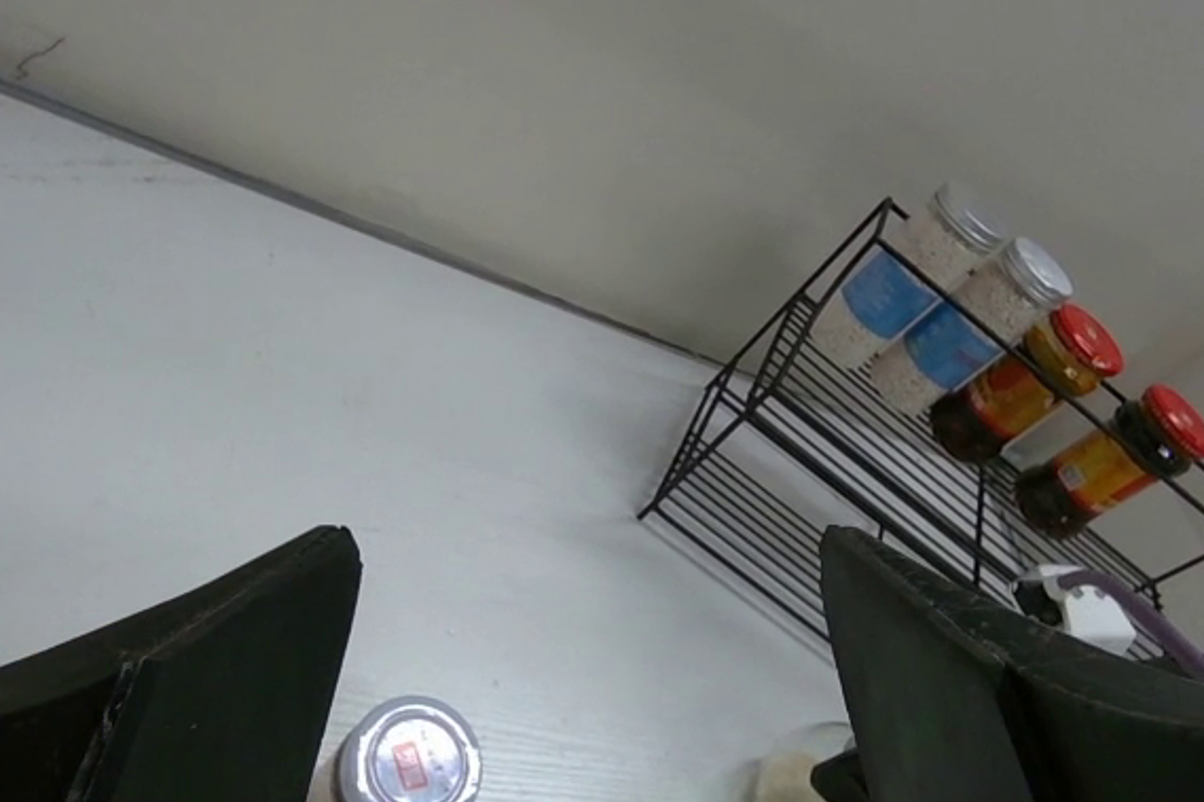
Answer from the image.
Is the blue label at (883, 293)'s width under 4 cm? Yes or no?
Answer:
No.
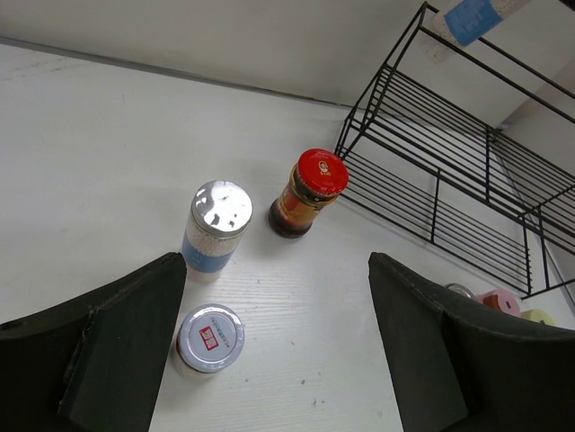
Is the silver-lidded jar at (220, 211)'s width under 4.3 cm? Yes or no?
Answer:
No.
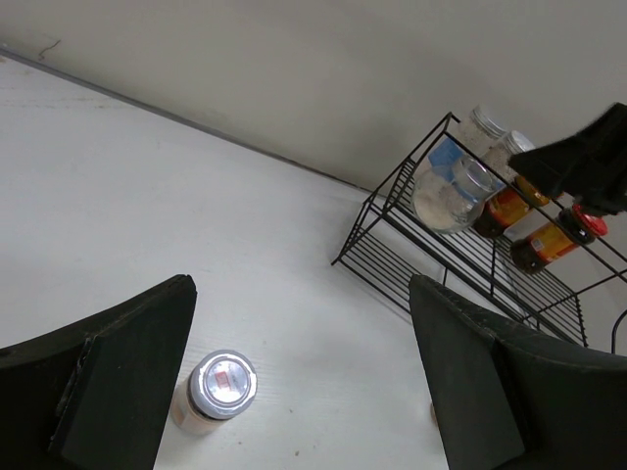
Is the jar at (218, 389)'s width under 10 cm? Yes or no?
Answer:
Yes.
